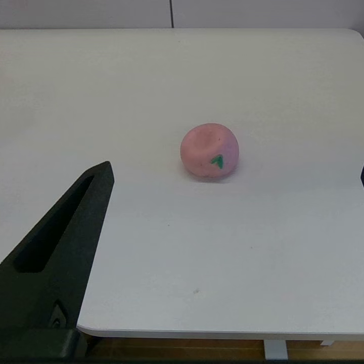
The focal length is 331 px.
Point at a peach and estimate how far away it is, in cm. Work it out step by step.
Location: (209, 149)
Opposite edges: (180, 152), (239, 152)
Size in the image = 239 − 180 = 59 px
Real size ≈ 6.8 cm
Distance from the camera = focal length × real size / size in the image = 331 × 6.8 / 59 = 38.1 cm
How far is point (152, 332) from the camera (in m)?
0.278
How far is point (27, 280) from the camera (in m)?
0.074
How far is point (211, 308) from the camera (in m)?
0.291
